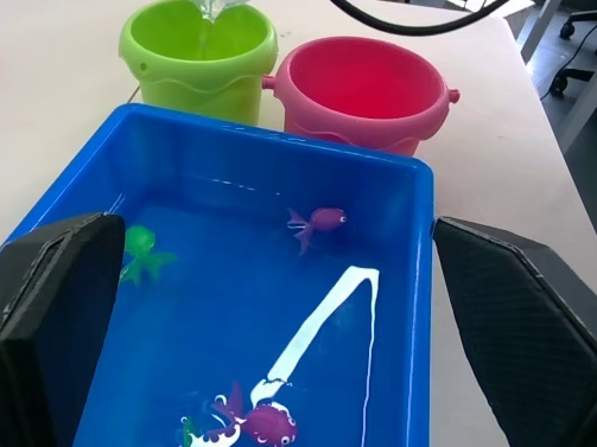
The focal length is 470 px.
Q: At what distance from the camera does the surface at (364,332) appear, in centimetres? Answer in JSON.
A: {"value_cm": 28}
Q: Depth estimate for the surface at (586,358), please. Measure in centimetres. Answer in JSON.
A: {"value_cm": 6}
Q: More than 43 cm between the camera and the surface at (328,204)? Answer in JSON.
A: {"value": false}
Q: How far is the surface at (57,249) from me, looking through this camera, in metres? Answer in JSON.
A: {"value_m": 0.07}
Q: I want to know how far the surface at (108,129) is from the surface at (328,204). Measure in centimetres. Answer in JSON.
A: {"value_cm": 15}
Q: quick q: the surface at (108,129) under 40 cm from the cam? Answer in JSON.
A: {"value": true}
